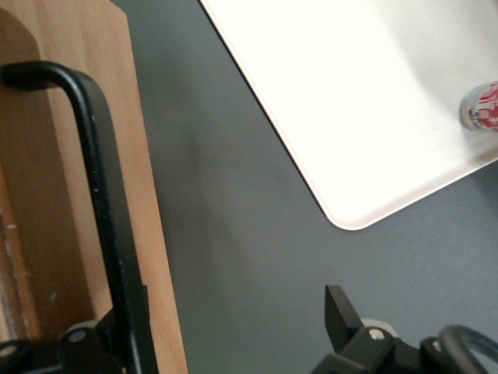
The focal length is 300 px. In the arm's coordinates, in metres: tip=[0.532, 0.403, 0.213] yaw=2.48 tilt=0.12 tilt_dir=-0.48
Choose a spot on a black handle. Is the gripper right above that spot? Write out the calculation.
Black handle: pixel (105, 210)
Where the gripper would land: (268, 201)
Gap right in the picture ~ -0.038 m
Gap up in the picture ~ 0.052 m (measured in the arm's xy plane; from this camera angle, the point appears below the landing spot)
Picture right, in the arm's axes = (cos(yaw), sin(yaw)) = (cos(2.48), sin(2.48)) = (-0.789, 0.614)
Picture up, in the arm's axes = (-sin(yaw), cos(yaw)) = (-0.614, -0.789)
Move = gap right * picture right + gap up * picture up = -0.038 * (-0.789, 0.614) + 0.052 * (-0.614, -0.789) = (-0.002, -0.064) m
Goal = tip + move = (0.532, 0.403) + (-0.002, -0.064) = (0.530, 0.339) m
Distance to move = sqrt((-0.002)**2 + (-0.064)**2) = 0.064 m
Lined up (within 0.02 m)? 0.064 >= 0.02, so no
